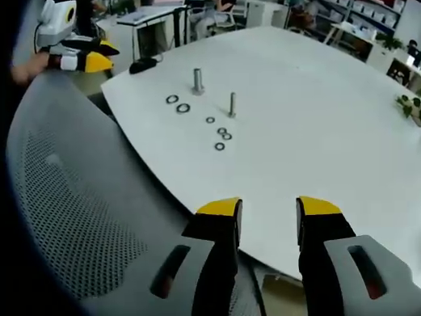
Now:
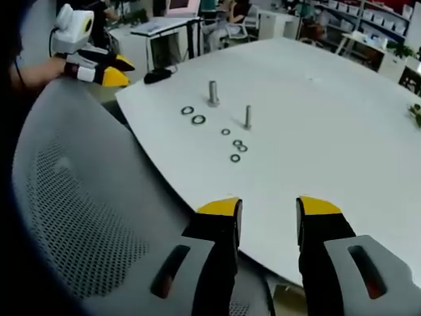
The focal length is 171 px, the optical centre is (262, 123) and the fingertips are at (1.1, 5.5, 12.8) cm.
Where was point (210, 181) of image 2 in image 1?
[195, 171]
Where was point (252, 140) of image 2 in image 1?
[237, 128]
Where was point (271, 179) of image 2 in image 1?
[257, 168]
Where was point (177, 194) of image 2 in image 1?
[163, 186]
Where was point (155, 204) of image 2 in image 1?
[142, 197]
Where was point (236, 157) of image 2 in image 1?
[220, 145]
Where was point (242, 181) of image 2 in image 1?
[226, 171]
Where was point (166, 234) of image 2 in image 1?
[154, 228]
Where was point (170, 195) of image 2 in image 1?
[156, 187]
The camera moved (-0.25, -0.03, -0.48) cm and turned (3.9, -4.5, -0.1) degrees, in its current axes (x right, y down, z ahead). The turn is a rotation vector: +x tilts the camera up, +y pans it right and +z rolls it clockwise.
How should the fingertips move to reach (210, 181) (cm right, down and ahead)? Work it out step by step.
Same point in image 1: (195, 171)
Lens distortion: small
With the camera's turn undone = (195, 171) rotated by (-3.9, 4.5, 0.1) degrees = (209, 182)
Disparity in x = 209 − 210 = -1 px, too small to triangulate
Estimated depth ≈ 27.8 cm
Right of the camera ≈ -9.2 cm
Down from the camera ≈ 10.2 cm
Offset = (right, down, depth) − fingertips = (-9.2, 10.2, 27.8) − (1.1, 5.5, 12.8) = (-10.3, 4.7, 15.0) cm
Between the fingers? no
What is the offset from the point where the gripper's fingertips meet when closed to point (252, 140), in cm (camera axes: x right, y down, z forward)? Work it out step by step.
Same point in image 1: (237, 128)
Lens distortion: small
With the camera's turn undone = (237, 128) rotated by (-3.9, 4.5, 0.1) degrees = (250, 140)
Disparity in x = 250 − 252 = -2 px, too small to triangulate
Estimated depth ≈ 36.5 cm
Right of the camera = (x − centre x) × depth ÷ focal length = (252 − 262) × 36.5 ÷ 171 = -2.1 cm
Down from the camera = (y − centre y) × depth ÷ focal length = (140 − 123) × 36.5 ÷ 171 = 3.6 cm
Offset = (right, down, depth) − fingertips = (-2.1, 3.6, 36.5) − (1.1, 5.5, 12.8) = (-3.2, -1.9, 23.7) cm
Between the fingers? no
